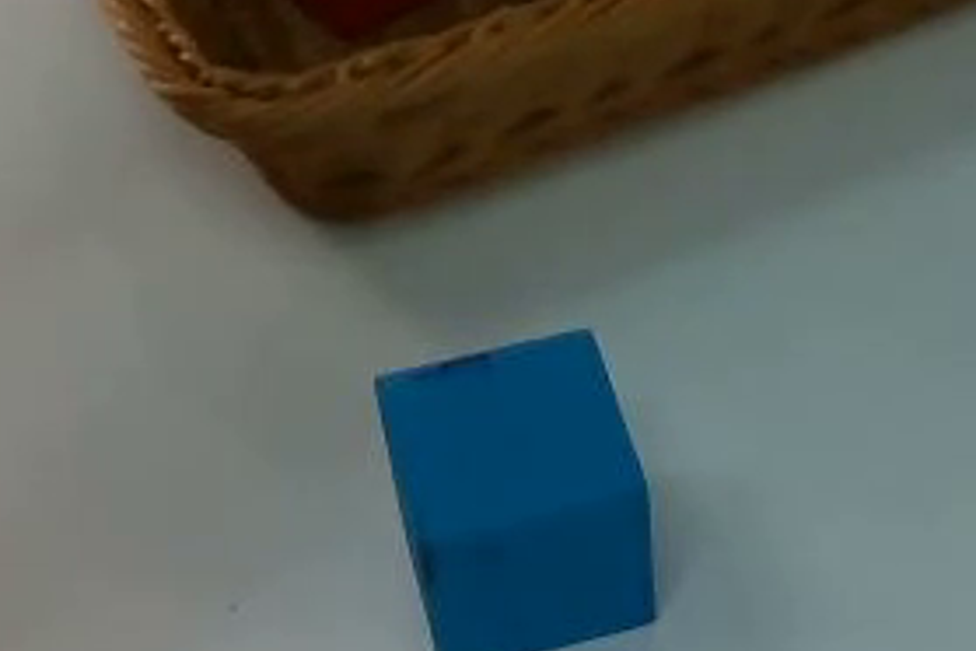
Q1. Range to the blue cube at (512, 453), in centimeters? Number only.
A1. 44.9

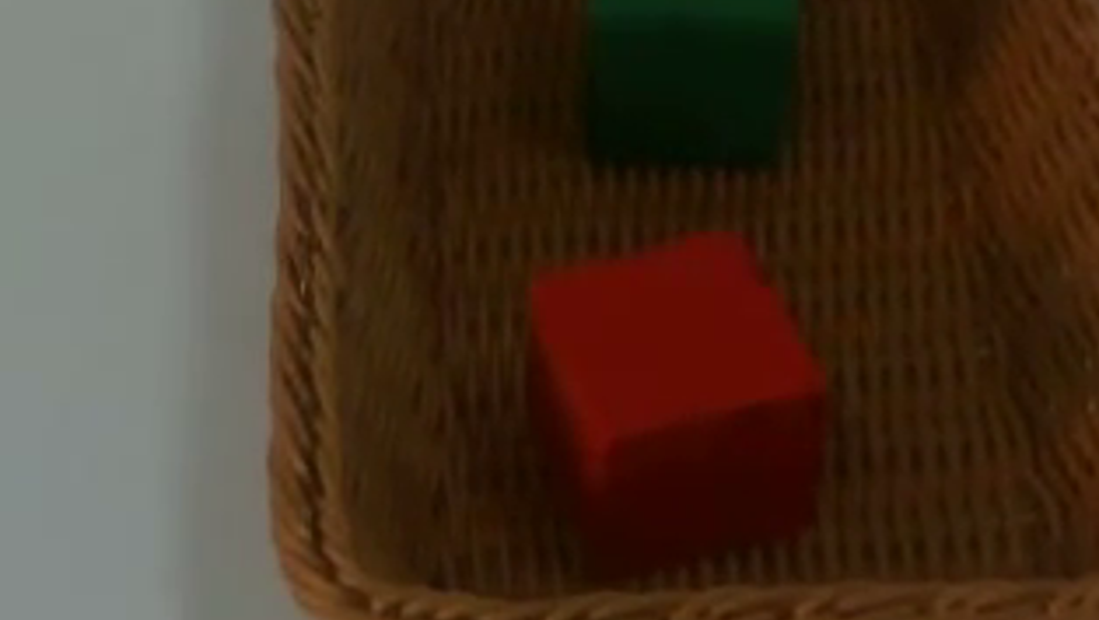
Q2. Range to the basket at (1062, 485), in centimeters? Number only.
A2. 47.2

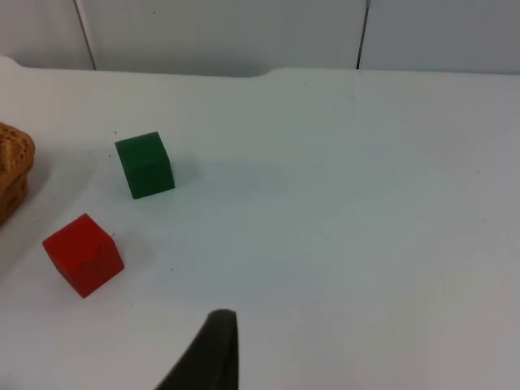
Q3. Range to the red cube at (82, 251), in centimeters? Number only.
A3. 46.5

